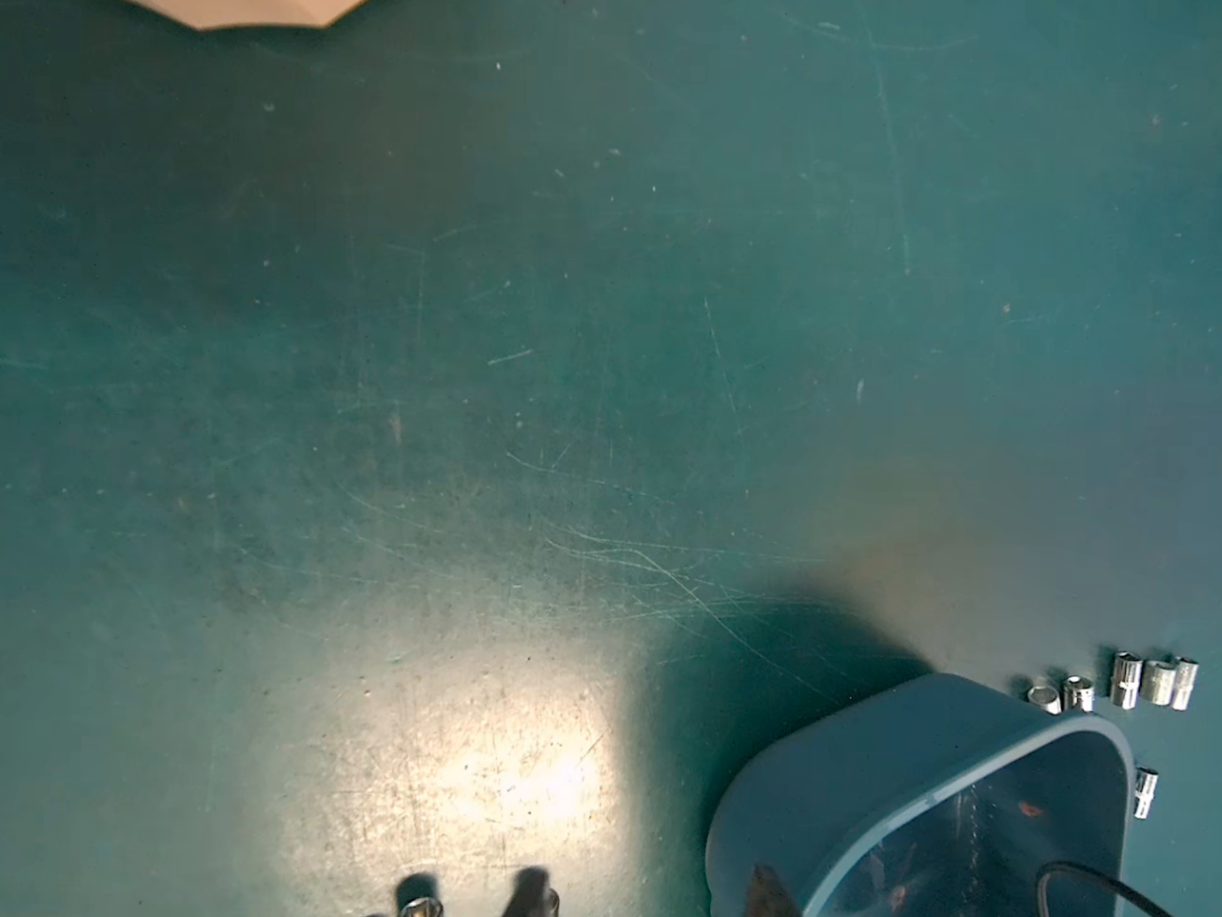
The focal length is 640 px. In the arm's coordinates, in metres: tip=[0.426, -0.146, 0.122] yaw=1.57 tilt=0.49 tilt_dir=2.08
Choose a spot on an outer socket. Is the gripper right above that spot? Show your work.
Outer socket: pixel (422, 915)
Going straight down, the gripper lands at: (501, 591)
Gap right in the picture ≈ -0.031 m
Gap up in the picture ≈ -0.096 m
Picture right, in the arm's axes = (cos(yaw), sin(yaw)) = (cos(1.57), sin(1.57)) = (0.001, 1.000)
Picture up, in the arm's axes = (-sin(yaw), cos(yaw)) = (-1.000, 0.001)
Move = gap right × picture right + gap up × picture up = -0.031 × (0.001, 1.000) + (-0.096) × (-1.000, 0.001) = (0.096, -0.031) m
Goal = tip + move = (0.426, -0.146) + (0.096, -0.031) = (0.522, -0.177) m
Length of the move = √(0.096² + (-0.031)²) = 0.101 m
Lined up (within 0.02 m)? 0.101 ≥ 0.02, so no
